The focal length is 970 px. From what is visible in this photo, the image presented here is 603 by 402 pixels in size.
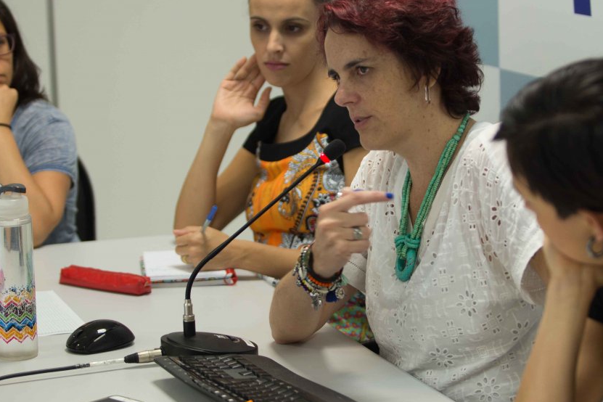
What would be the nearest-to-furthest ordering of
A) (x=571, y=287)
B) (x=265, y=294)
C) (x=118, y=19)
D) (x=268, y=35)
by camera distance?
(x=571, y=287) → (x=265, y=294) → (x=268, y=35) → (x=118, y=19)

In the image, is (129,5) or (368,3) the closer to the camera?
(368,3)

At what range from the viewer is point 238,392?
140cm

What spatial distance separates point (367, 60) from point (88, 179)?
4.98ft

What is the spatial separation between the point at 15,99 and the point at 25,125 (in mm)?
83

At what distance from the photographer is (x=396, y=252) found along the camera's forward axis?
1.69 meters

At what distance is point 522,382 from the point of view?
1.22 metres

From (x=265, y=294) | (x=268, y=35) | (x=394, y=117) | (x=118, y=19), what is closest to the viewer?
(x=394, y=117)

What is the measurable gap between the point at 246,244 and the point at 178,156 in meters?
2.31

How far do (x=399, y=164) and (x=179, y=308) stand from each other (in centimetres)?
54

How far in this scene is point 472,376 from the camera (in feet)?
5.23

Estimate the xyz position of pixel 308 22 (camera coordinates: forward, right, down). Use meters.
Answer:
(2.47, 0.02, -0.46)

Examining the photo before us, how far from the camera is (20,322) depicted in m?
1.63

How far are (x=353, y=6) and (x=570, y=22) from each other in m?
1.13

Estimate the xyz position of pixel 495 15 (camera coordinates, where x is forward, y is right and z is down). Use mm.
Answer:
(2904, 587, -560)

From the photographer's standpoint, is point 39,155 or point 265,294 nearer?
point 265,294

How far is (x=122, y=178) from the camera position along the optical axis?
14.2ft

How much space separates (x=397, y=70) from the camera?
5.41ft

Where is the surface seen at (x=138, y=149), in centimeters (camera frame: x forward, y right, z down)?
(431, -72, -23)

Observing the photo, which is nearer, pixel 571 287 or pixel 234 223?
pixel 571 287

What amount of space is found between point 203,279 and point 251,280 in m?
0.11

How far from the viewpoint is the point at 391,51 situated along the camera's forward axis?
5.39ft

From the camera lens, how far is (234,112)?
2.69m
